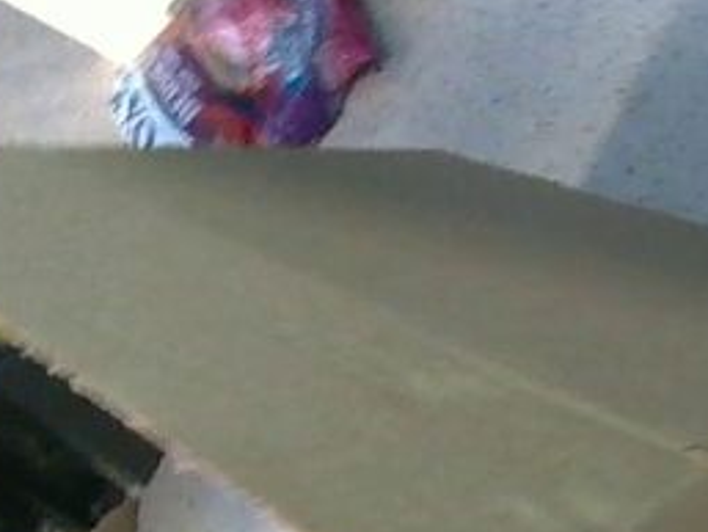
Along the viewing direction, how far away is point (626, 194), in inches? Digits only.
14.9
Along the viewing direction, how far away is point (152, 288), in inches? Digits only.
7.3
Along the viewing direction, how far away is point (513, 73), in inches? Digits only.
17.3
